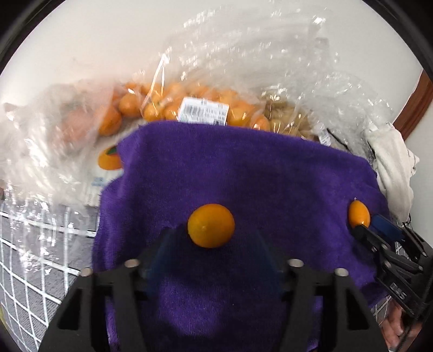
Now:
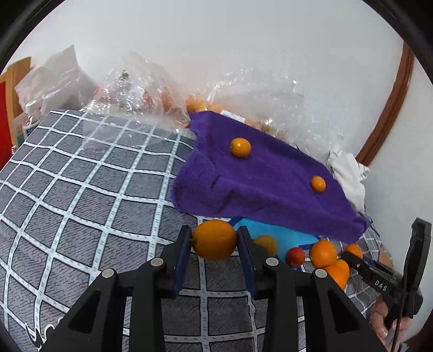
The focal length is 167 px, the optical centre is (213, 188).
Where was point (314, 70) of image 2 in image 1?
[338, 3]
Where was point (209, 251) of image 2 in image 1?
moved
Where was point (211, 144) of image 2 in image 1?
[144, 239]
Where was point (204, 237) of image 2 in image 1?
moved
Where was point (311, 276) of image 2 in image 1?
on the gripper
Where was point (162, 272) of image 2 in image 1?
on the gripper
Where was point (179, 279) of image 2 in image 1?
on the gripper
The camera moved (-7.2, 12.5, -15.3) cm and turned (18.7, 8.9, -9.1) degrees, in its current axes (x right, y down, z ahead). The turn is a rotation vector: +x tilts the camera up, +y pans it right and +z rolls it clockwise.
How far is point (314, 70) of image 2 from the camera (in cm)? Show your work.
Match in image 1: (338, 3)
Lens distortion: too large to triangulate
Depth ≈ 34.1 cm
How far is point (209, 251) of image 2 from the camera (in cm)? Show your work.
Match in image 1: it moved, so can't triangulate
Depth ≈ 10.7 cm
